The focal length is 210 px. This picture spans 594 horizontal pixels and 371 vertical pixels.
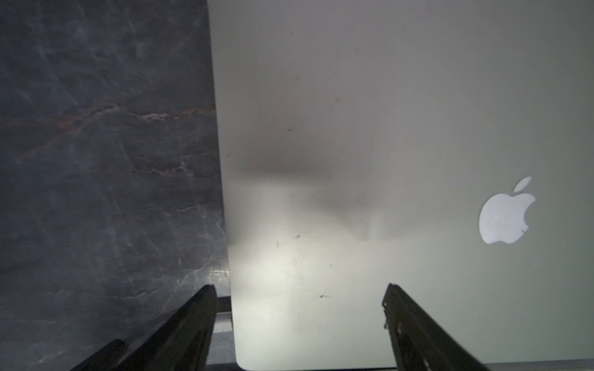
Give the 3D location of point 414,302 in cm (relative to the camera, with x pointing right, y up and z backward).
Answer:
(4.6, -4.4, -8.1)

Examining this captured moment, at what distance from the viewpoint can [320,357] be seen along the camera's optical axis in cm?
15.1

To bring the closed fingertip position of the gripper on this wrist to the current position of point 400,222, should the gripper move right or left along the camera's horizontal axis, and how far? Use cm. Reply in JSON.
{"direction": "right", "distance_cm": 6.0}

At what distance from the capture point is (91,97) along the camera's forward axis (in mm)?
101

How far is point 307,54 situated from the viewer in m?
0.099

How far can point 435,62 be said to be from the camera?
0.101 meters

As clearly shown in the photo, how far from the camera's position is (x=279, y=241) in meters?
0.126

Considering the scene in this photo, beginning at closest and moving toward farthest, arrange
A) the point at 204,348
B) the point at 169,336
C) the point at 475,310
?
the point at 169,336, the point at 204,348, the point at 475,310

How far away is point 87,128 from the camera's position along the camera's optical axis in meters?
0.104

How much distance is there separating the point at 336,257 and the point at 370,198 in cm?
4.1

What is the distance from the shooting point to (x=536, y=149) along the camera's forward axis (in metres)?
0.111

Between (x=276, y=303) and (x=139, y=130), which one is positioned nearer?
(x=139, y=130)

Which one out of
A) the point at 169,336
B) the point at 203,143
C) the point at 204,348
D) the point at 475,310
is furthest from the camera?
the point at 475,310

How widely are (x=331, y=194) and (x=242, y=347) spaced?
12.0 centimetres

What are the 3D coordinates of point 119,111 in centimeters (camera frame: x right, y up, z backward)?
(-8.8, 3.2, -10.3)

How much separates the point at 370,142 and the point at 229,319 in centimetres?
13.8

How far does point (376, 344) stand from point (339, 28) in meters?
0.187

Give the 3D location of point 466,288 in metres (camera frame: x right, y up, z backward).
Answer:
(0.105, -0.062, -0.129)

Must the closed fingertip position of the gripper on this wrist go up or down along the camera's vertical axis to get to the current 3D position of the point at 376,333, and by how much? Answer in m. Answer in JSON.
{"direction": "down", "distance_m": 0.050}

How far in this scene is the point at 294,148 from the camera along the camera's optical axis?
4.37 inches

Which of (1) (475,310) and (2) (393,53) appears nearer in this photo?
(2) (393,53)

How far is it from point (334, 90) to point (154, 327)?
0.582 ft

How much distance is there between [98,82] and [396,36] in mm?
143

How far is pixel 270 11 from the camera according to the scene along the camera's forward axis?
0.311 feet

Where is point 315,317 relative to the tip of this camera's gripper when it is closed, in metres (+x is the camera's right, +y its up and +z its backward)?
(0.012, -0.036, -0.046)

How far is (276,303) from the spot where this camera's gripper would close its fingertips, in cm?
5.0
